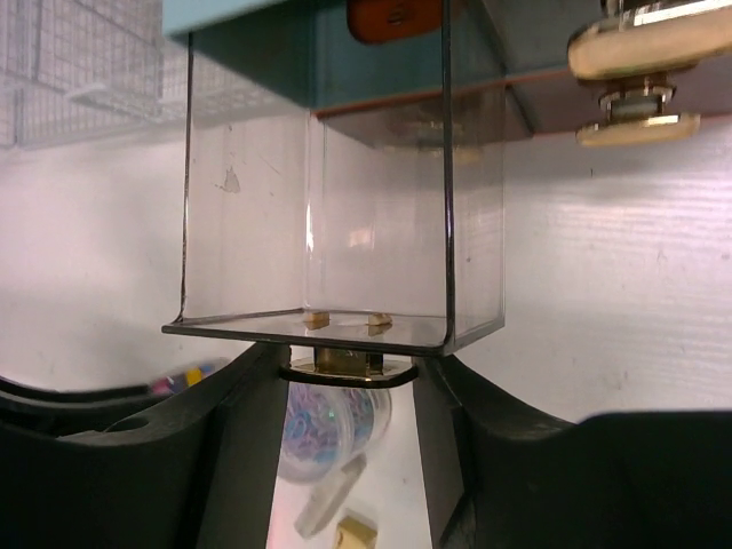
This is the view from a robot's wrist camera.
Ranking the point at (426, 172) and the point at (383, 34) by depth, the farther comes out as the point at (426, 172).
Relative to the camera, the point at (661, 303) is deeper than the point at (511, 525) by 13.9 cm.
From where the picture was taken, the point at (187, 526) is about 6.7 cm away.
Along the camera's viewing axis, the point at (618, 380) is 20.5 cm out.
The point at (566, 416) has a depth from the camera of 21.5 cm.
